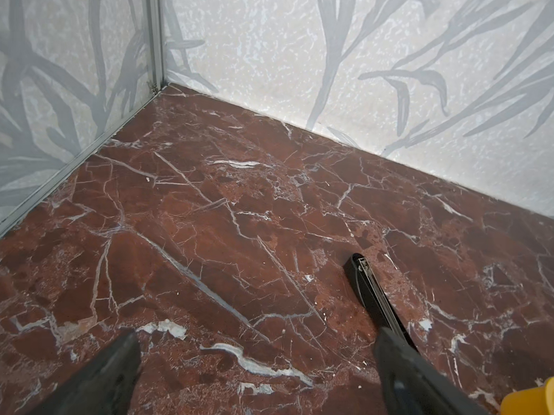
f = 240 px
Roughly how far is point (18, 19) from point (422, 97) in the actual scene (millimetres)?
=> 687 mm
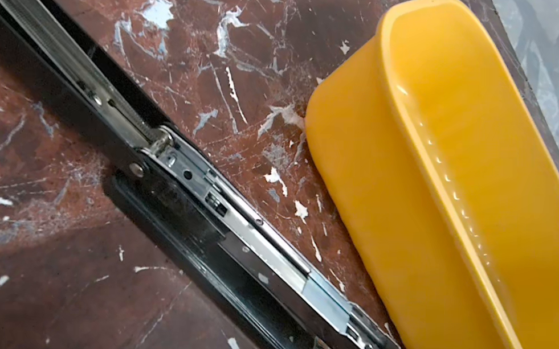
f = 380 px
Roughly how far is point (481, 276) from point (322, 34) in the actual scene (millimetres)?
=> 183 mm
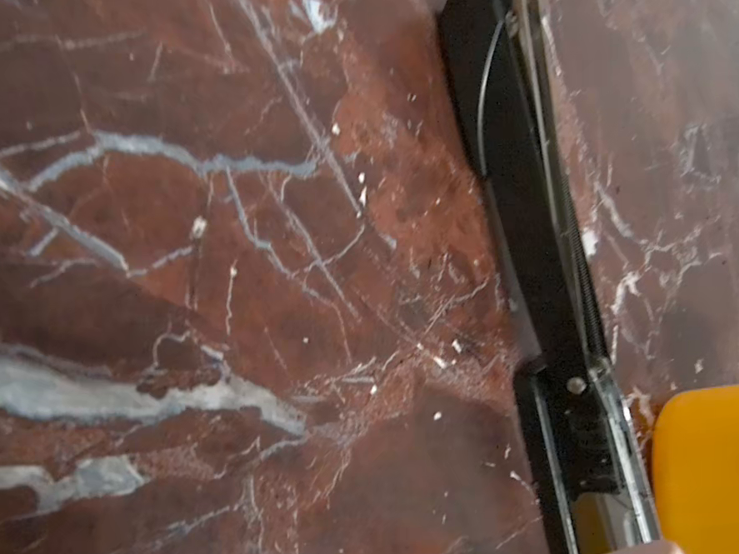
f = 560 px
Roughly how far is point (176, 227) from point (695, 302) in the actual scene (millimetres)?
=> 370 mm
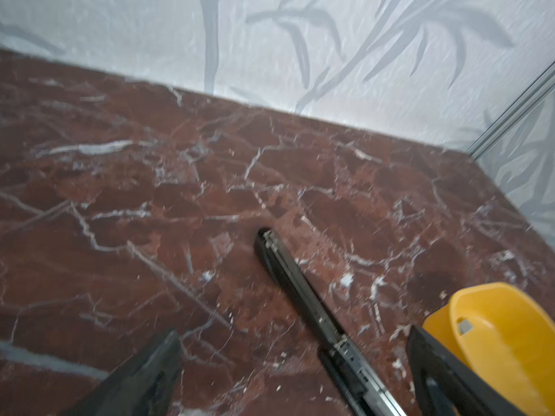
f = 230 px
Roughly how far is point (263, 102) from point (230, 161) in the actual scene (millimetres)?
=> 218 mm
